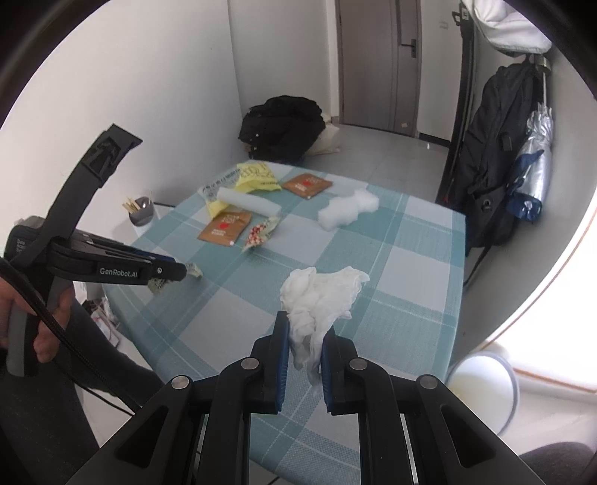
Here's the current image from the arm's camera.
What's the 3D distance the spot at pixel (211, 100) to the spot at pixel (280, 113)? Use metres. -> They're about 0.376 metres apart.
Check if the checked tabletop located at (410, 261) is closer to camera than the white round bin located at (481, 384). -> yes
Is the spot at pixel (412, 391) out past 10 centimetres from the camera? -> no
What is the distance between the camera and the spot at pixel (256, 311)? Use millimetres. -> About 214 millimetres from the camera.
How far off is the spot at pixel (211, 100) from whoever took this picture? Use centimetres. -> The spot at pixel (211, 100) sits about 90.0 centimetres away.
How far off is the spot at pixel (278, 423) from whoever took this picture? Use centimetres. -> It's about 14.0 centimetres away.
